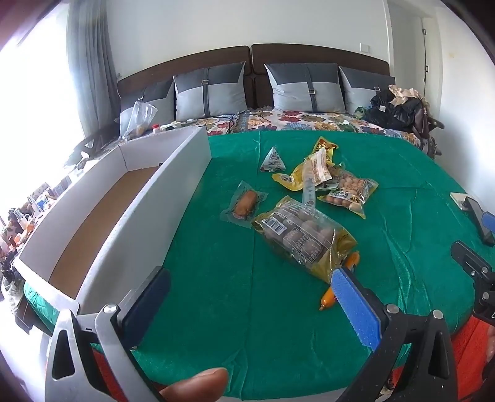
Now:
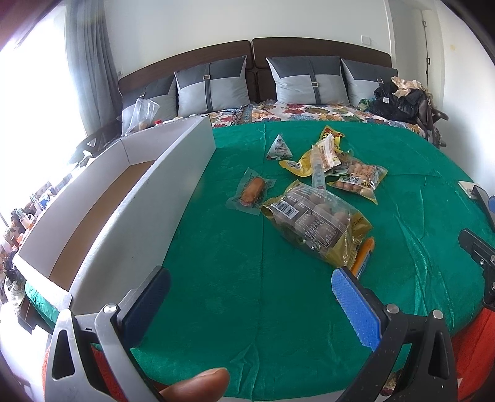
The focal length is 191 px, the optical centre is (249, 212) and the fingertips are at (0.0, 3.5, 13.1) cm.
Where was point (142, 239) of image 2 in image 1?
[141, 249]
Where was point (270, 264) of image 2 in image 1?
[260, 276]
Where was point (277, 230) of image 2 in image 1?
[267, 244]
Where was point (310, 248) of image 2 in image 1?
[297, 262]
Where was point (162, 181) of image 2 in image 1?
[160, 194]
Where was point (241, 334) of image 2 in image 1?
[232, 339]
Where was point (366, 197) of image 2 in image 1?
[355, 212]
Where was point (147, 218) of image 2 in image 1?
[146, 230]
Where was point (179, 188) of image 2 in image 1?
[176, 199]
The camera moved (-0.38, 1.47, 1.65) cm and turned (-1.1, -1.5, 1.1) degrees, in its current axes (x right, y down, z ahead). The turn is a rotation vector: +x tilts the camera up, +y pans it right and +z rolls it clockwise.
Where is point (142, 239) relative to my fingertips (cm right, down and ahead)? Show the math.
Match in image 1: (141, 249)
Lens distortion: too large to triangulate
Depth ~ 19.7 cm
Right of the camera ~ -12.6 cm
Down from the camera ~ 3.1 cm
Offset = (right, down, depth) - fingertips = (-12.6, 3.1, 19.7) - (0.0, 3.5, 13.1) = (-12.6, -0.4, 6.6) cm
Between the fingers? no
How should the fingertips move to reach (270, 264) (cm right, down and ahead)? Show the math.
Match in image 1: (260, 276)
Lens distortion: small
With the camera's turn undone = (260, 276) rotated by (1.1, 1.5, -1.1) degrees = (266, 272)
Parallax in y = 272 - 264 = 8 px, too small to triangulate
Depth ~ 22.0 cm
Right of the camera ~ 2.5 cm
Down from the camera ~ 6.2 cm
Offset = (right, down, depth) - fingertips = (2.5, 6.2, 22.0) - (0.0, 3.5, 13.1) = (2.5, 2.7, 8.9) cm
Between the fingers? no
